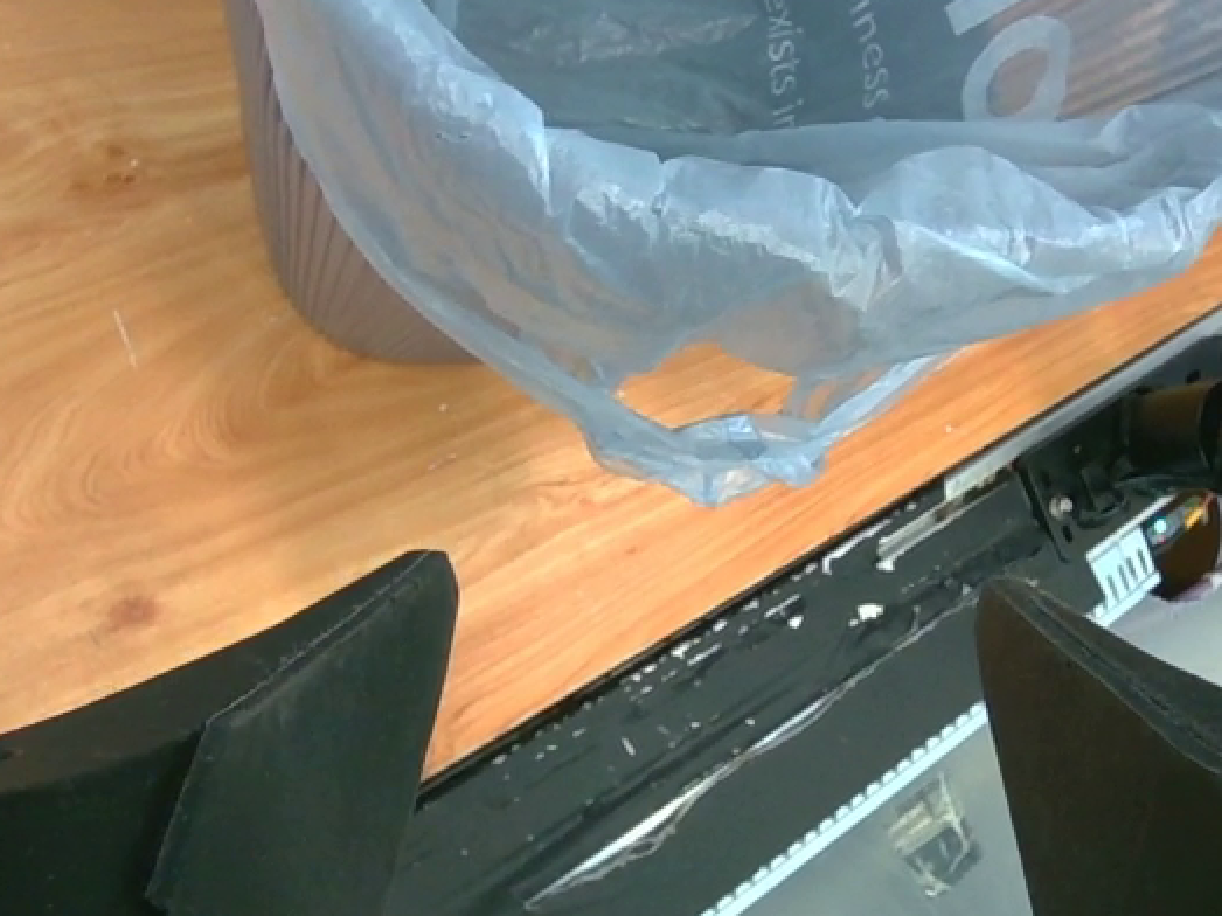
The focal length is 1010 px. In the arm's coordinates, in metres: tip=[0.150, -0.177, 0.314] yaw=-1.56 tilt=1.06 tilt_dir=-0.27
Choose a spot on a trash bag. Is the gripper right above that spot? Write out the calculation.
Trash bag: at (811, 129)
Spot straight below the gripper: (393, 582)
Gap right in the image ≈ 0.113 m
Gap up in the image ≈ 0.163 m
Image right, in the arm's axes = (cos(yaw), sin(yaw)) = (cos(-1.56), sin(-1.56)) = (0.011, -1.000)
Image up, in the arm's axes = (-sin(yaw), cos(yaw)) = (1.000, 0.011)
Move = gap right * image right + gap up * image up = 0.113 * (0.011, -1.000) + 0.163 * (1.000, 0.011) = (0.164, -0.111) m
Goal = tip + move = (0.150, -0.177) + (0.164, -0.111) = (0.314, -0.288) m
Length of the move = sqrt(0.164^2 + (-0.111)^2) = 0.198 m
Lined up (within 0.02 m)? 0.198 >= 0.02, so no
